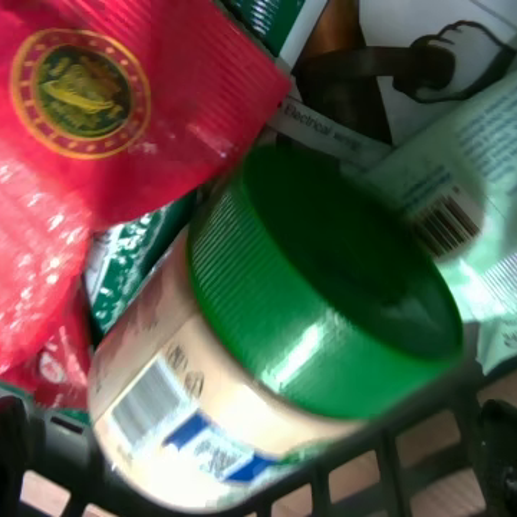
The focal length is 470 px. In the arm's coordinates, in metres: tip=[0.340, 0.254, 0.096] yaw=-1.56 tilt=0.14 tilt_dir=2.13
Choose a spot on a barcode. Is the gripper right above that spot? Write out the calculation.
Barcode: at (154, 402)
Where the gripper would land: (242, 418)
Offset right in the picture ≈ -0.021 m
Offset up in the picture ≈ -0.005 m (measured in the arm's xy plane; from this camera angle, the point appears above the landing spot)
Picture right, in the arm's axes = (cos(yaw), sin(yaw)) = (cos(-1.56), sin(-1.56)) = (0.011, -1.000)
Picture up, in the arm's axes = (-sin(yaw), cos(yaw)) = (1.000, 0.011)
Move = offset right × picture right + offset up × picture up = -0.021 × (0.011, -1.000) + (-0.005) × (1.000, 0.011) = (-0.005, 0.021) m
New position = tip + move = (0.340, 0.254) + (-0.005, 0.021) = (0.335, 0.275) m
Length of the move = √((-0.005)² + 0.021²) = 0.022 m
Lined up (within 0.02 m)? 0.022 ≥ 0.02, so no
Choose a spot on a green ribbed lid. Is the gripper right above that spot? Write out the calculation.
Green ribbed lid: at (326, 303)
Where the gripper would land: (242, 418)
Offset right in the picture ≈ 0.014 m
Offset up in the picture ≈ 0.029 m
Picture right, in the arm's axes = (cos(yaw), sin(yaw)) = (cos(-1.56), sin(-1.56)) = (0.011, -1.000)
Picture up, in the arm's axes = (-sin(yaw), cos(yaw)) = (1.000, 0.011)
Move = offset right × picture right + offset up × picture up = 0.014 × (0.011, -1.000) + 0.029 × (1.000, 0.011) = (0.029, -0.014) m
New position = tip + move = (0.340, 0.254) + (0.029, -0.014) = (0.369, 0.240) m
Length of the move = √(0.029² + (-0.014)²) = 0.032 m
Lined up (within 0.02 m)? 0.032 ≥ 0.02, so no
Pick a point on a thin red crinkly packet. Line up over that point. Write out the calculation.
Thin red crinkly packet: at (88, 102)
Where the gripper would land: (242, 418)
Offset right in the picture ≈ -0.038 m
Offset up in the picture ≈ 0.055 m
Picture right, in the arm's axes = (cos(yaw), sin(yaw)) = (cos(-1.56), sin(-1.56)) = (0.011, -1.000)
Picture up, in the arm's axes = (-sin(yaw), cos(yaw)) = (1.000, 0.011)
Move = offset right × picture right + offset up × picture up = -0.038 × (0.011, -1.000) + 0.055 × (1.000, 0.011) = (0.055, 0.039) m
New position = tip + move = (0.340, 0.254) + (0.055, 0.039) = (0.395, 0.293) m
Length of the move = √(0.055² + 0.039²) = 0.067 m
Lined up before moving (within 0.02 m)? 0.067 ≥ 0.02, so no
